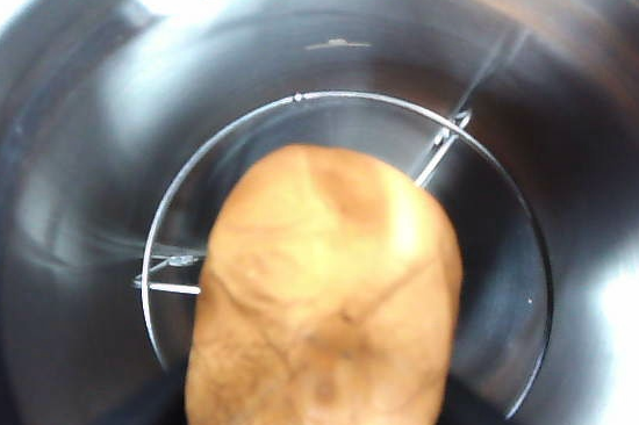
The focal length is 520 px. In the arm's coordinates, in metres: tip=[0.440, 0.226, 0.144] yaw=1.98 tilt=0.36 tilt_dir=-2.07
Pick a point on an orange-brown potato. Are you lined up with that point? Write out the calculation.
Orange-brown potato: at (328, 351)
Going straight down, the gripper lands at: (305, 370)
Gap right in the image ≈ 0.010 m
Gap up in the image ≈ 0.014 m
Image right, in the arm's axes = (cos(yaw), sin(yaw)) = (cos(1.98), sin(1.98)) = (-0.398, 0.917)
Image up, in the arm's axes = (-sin(yaw), cos(yaw)) = (-0.917, -0.398)
Move = gap right * image right + gap up * image up = 0.010 * (-0.398, 0.917) + 0.014 * (-0.917, -0.398) = (-0.017, 0.004) m
Goal = tip + move = (0.440, 0.226) + (-0.017, 0.004) = (0.423, 0.230) m
Length of the move = sqrt((-0.017)^2 + 0.004^2) = 0.017 m
Lined up (within 0.02 m)? 0.017 < 0.02, so yes
